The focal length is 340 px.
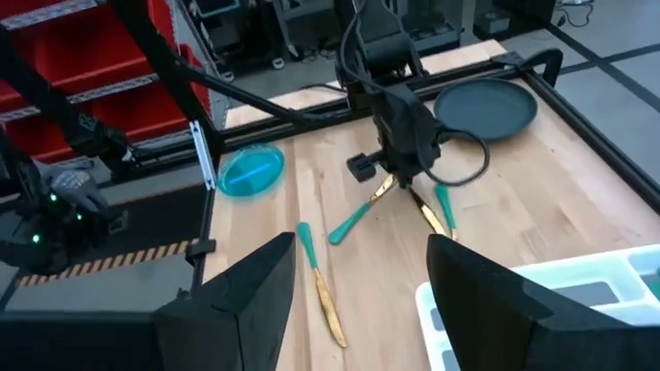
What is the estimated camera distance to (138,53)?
160.3 cm

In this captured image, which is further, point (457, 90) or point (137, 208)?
point (137, 208)

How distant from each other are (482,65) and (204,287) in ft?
2.888

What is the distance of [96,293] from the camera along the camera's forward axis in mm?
1799

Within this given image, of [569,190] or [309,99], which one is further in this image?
[309,99]

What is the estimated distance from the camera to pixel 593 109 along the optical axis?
184.7cm

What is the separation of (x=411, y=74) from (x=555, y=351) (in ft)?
1.505

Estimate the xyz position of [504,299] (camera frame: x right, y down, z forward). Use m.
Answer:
(0.034, 0.023, 0.067)

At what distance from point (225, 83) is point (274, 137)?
166 mm

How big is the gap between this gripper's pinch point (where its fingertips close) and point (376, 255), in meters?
0.454

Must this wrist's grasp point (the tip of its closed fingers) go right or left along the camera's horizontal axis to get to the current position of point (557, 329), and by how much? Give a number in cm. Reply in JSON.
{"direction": "right", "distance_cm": 2.6}

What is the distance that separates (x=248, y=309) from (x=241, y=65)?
3.302 m

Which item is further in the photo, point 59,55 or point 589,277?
point 59,55

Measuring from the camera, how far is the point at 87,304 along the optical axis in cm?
176.4

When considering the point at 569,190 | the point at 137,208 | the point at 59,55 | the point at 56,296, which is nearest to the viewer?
the point at 569,190

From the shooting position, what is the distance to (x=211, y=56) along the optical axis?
2.759 metres

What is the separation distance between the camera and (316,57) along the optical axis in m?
3.051

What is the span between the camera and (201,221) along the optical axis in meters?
0.708

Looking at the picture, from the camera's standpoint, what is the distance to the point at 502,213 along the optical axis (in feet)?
1.794

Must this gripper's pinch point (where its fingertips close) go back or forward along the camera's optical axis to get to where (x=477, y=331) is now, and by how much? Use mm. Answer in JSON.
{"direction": "back", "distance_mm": 32}

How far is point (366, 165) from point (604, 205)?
14.75 inches

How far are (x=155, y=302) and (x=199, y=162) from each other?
48.03 inches

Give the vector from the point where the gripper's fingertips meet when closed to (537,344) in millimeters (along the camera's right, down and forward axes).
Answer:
(26, 9, -51)

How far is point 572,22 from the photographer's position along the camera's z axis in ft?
8.092

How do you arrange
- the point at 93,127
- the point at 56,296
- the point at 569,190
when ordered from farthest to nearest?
the point at 56,296
the point at 93,127
the point at 569,190

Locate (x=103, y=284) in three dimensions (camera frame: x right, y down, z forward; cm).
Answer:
(-125.8, 54.0, 182.7)

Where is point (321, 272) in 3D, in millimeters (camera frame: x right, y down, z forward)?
(-18, 141, 552)
